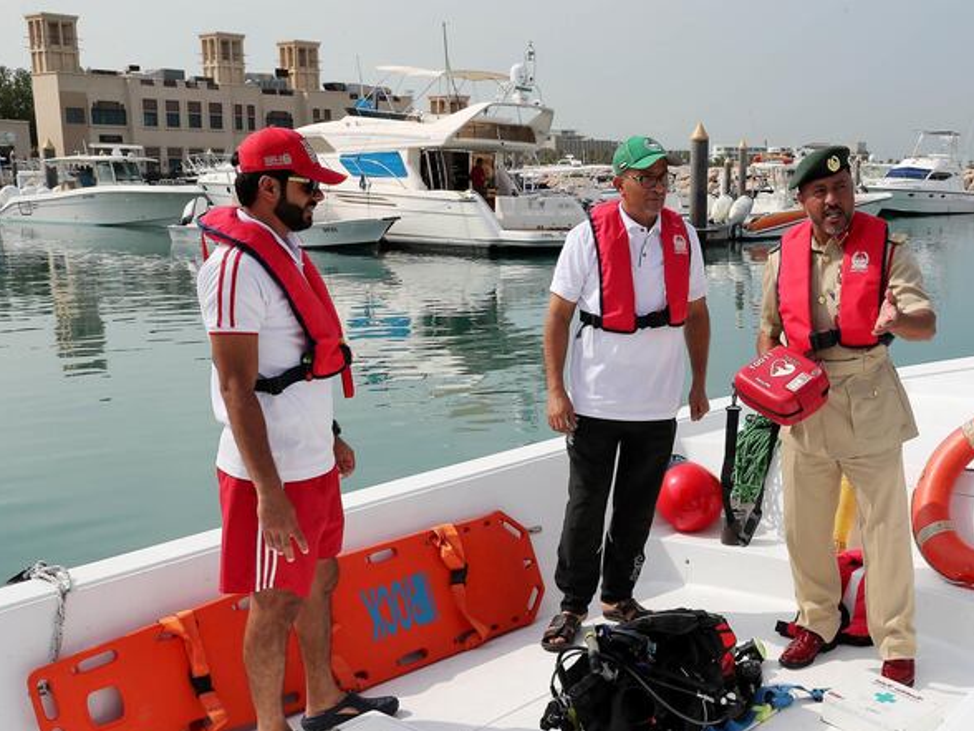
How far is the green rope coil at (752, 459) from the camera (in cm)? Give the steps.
Edges: (763, 416), (737, 505)
True size ≈ 34.5 cm
Apparent size = √((763 − 737)² + (505 − 416)²) = 93 px
Focal length ≈ 1020 px
Depth = focal length × true size / apparent size = 1020 × 34.5 / 93 = 378.4 cm
